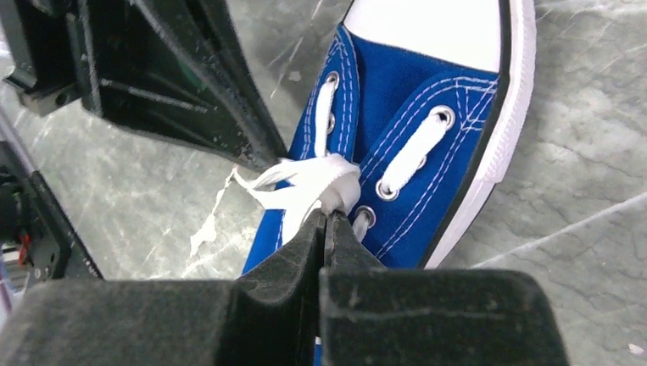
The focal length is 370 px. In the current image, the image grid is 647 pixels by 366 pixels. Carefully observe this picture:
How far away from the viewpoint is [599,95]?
13.5cm

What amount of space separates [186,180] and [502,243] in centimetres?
21.5

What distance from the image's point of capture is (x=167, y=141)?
0.558 ft

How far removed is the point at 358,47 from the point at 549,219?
4.15 inches

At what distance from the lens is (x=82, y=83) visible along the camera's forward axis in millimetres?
153

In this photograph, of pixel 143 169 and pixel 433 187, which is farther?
pixel 143 169

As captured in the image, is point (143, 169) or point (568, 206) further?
point (143, 169)

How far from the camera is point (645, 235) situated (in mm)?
129

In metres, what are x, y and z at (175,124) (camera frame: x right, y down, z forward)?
(-0.066, -0.027, 0.169)

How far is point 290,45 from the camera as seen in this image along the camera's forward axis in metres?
0.217

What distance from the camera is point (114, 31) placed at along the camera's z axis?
14.1 centimetres

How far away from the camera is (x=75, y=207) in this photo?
374 mm

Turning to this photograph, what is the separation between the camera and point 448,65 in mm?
128

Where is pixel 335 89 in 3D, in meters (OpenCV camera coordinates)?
(0.005, -0.038, 0.149)

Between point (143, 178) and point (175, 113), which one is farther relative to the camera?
point (143, 178)

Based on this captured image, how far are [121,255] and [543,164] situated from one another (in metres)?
0.329

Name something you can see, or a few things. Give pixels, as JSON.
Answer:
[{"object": "white laces", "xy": [304, 180]}]

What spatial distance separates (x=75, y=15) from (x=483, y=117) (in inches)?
5.89
